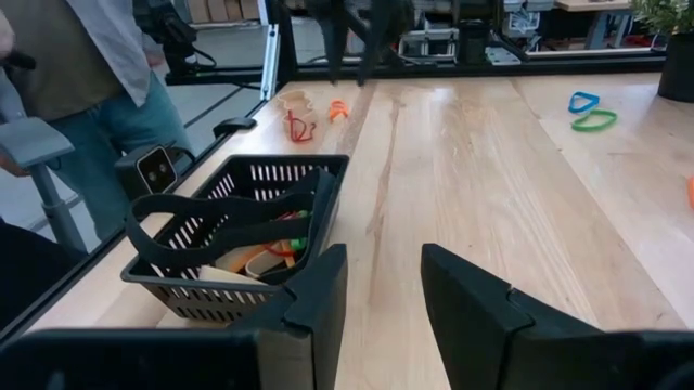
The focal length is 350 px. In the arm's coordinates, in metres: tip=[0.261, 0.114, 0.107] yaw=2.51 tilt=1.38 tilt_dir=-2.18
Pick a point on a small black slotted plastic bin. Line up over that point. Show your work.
Small black slotted plastic bin: pixel (252, 177)
Spot straight below the gripper: below the picture
Error right in the picture ≈ -0.108 m
Error up in the picture ≈ 0.200 m
Picture right, in the arm's axes = (cos(yaw), sin(yaw)) = (cos(2.51), sin(2.51)) = (-0.807, 0.590)
Picture up, in the arm's axes = (-sin(yaw), cos(yaw)) = (-0.590, -0.807)
Move = error right × picture right + error up × picture up = -0.108 × (-0.807, 0.590) + 0.200 × (-0.590, -0.807) = (-0.031, -0.225) m
Target = tip + move = (0.261, 0.114) + (-0.031, -0.225) = (0.230, -0.111) m
Length of the move = √((-0.031)² + (-0.225)²) = 0.227 m
Already lined up (within 0.02 m)? 0.227 ≥ 0.02, so no
